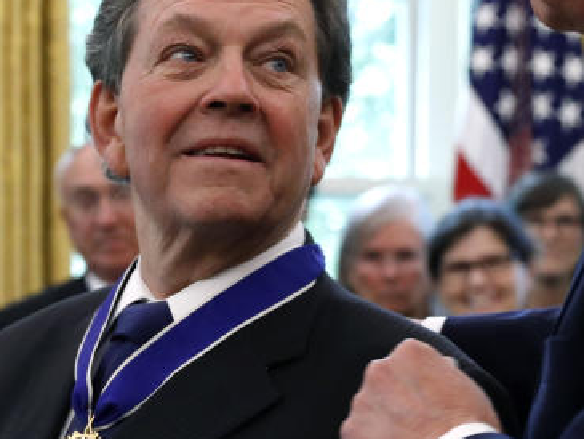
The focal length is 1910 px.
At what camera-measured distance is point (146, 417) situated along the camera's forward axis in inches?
80.0

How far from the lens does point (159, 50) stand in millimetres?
2189

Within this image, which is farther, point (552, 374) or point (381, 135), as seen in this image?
point (381, 135)

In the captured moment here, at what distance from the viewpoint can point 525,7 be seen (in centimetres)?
707

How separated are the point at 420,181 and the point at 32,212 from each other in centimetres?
171

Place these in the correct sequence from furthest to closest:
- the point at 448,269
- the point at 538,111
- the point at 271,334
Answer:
the point at 538,111
the point at 448,269
the point at 271,334

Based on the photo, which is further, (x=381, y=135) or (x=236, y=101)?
(x=381, y=135)

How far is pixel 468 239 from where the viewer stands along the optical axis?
217 inches

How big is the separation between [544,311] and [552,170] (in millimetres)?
4786

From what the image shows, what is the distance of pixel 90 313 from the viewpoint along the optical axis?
2.45m

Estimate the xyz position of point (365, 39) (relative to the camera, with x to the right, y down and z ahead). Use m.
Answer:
(0.30, -0.72, 7.67)

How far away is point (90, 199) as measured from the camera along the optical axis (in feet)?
18.3

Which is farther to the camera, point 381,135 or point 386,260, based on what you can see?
point 381,135

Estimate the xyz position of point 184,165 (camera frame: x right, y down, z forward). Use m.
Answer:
(-0.12, -0.06, 2.15)

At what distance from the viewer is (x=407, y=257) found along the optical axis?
5.63 m

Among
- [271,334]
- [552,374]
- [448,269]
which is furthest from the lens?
[448,269]

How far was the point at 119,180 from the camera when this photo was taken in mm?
2420

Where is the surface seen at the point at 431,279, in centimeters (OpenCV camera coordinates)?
(41, 18, 565)

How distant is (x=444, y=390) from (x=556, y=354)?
4.6 inches

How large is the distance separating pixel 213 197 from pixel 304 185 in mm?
140

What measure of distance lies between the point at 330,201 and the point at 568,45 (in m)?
1.19

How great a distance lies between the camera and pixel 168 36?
7.15ft

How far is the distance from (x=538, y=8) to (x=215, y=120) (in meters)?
0.49
